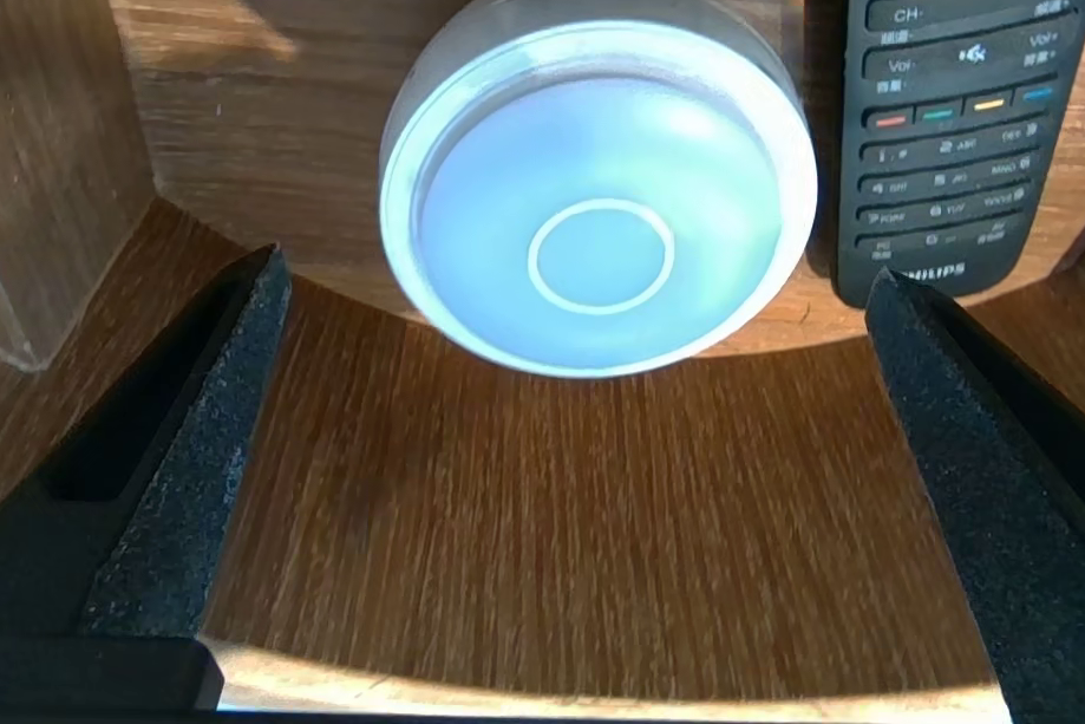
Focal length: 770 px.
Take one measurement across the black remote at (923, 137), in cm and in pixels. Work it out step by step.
Actual size ≈ 4.9 cm
Opposite edges: (844, 126), (1051, 155)
Size in the image = √((1051 − 844)² + (155 − 126)²) = 209 px
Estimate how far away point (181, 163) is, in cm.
19.6
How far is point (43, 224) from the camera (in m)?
0.150
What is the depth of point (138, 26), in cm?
17.3
